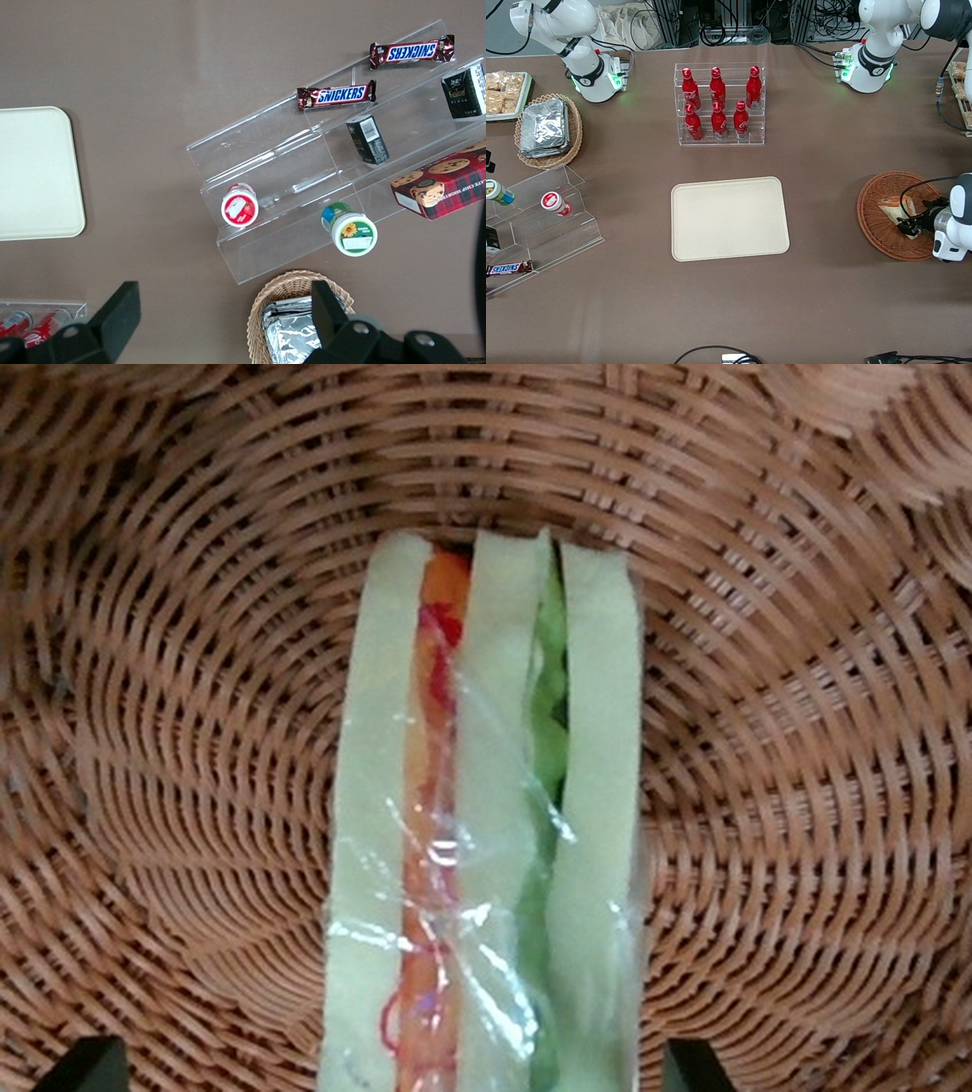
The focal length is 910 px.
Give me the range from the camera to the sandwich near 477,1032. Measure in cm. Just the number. 13.9
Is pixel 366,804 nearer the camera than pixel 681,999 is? Yes.
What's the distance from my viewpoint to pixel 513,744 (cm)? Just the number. 15.0
